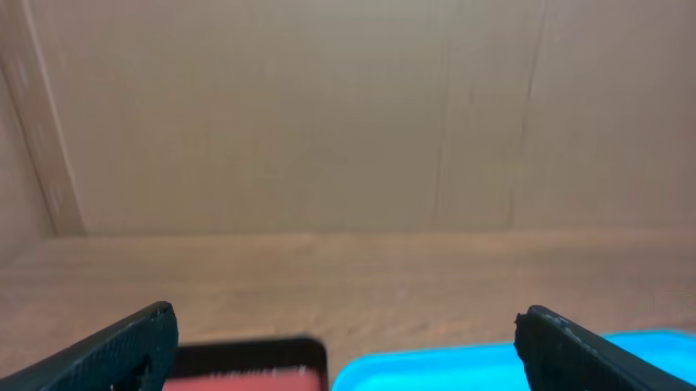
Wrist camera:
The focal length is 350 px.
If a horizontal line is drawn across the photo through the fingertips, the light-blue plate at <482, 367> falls below it.
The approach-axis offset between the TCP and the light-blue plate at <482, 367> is 0.181 m.
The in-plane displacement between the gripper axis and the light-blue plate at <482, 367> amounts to 0.140 m to the right and 0.251 m down.
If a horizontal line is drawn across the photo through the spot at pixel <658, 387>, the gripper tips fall above it.
